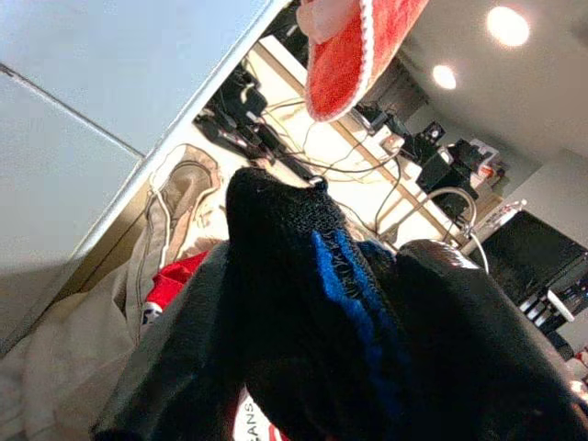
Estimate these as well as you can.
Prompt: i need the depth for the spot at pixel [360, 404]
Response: 6 cm

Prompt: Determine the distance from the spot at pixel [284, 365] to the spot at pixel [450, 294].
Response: 3 cm

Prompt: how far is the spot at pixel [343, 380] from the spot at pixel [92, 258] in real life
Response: 38 cm

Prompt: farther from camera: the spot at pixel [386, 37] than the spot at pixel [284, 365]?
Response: yes

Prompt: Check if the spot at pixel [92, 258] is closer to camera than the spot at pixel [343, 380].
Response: no

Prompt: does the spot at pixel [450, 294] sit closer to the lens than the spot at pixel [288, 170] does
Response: yes

